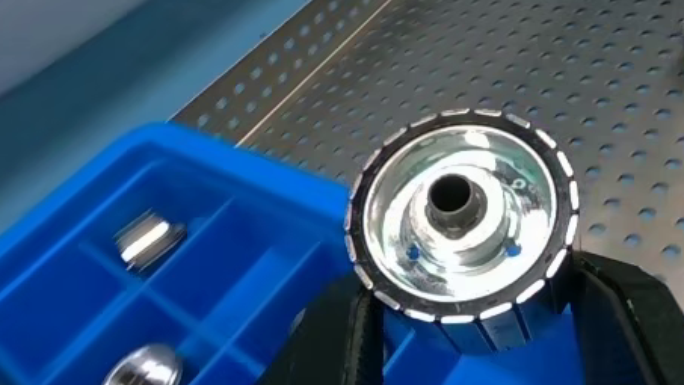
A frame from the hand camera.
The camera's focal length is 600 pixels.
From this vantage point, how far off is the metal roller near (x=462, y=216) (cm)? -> 9.5cm.
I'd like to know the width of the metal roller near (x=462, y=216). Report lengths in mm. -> 37mm.
